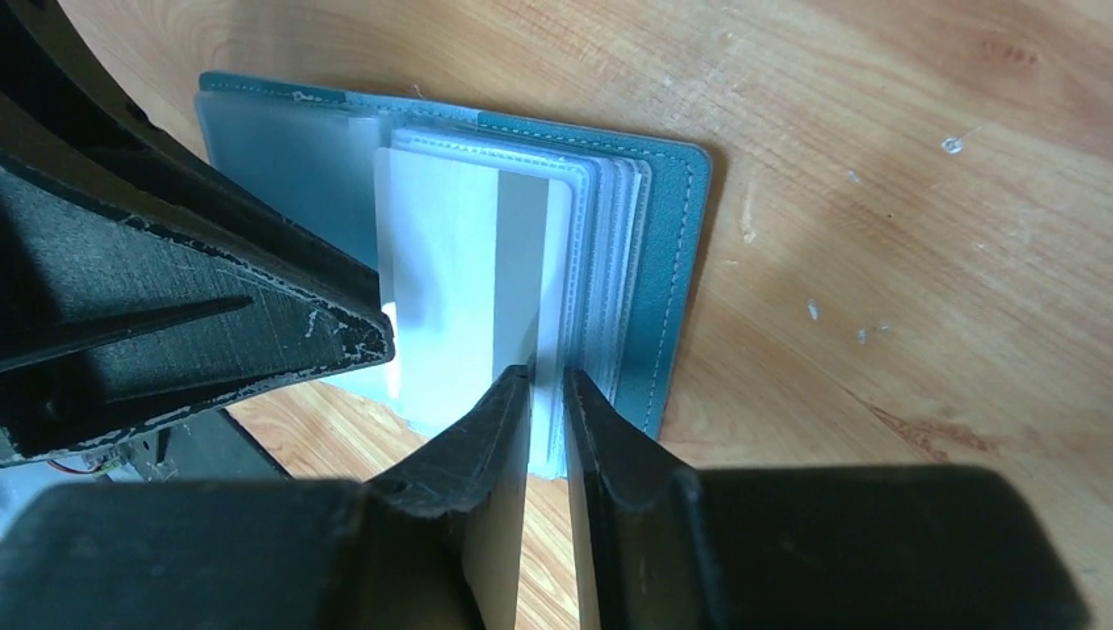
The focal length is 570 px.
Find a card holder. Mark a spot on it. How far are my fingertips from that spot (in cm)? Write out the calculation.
Where the fingertips would meet: at (528, 380), depth ≈ 14.9 cm
Card holder: at (307, 143), depth ≈ 15.9 cm
Ahead = object depth − fingertip depth = 15.9 − 14.9 = 1.0 cm
Right of the fingertips ≈ -6.3 cm
Down from the fingertips ≈ -6.6 cm
Distance = √(ahead² + right² + down²) = √(1.0² + (-6.3)² + (-6.6)²) = 9.2 cm
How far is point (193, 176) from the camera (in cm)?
13.9
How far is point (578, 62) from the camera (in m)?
0.132
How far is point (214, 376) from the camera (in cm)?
13.7
